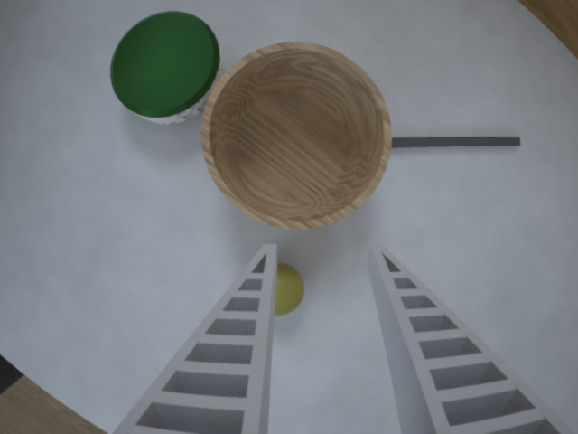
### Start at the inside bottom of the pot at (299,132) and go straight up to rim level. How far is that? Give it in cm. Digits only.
5.8

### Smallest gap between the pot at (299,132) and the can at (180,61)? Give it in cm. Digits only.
1.5

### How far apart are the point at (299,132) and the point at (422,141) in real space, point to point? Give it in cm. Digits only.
10.1

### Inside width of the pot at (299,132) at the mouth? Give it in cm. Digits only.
10.7

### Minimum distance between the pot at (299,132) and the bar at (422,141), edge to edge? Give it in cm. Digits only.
2.9

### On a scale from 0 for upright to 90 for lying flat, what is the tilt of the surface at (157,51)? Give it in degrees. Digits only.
90

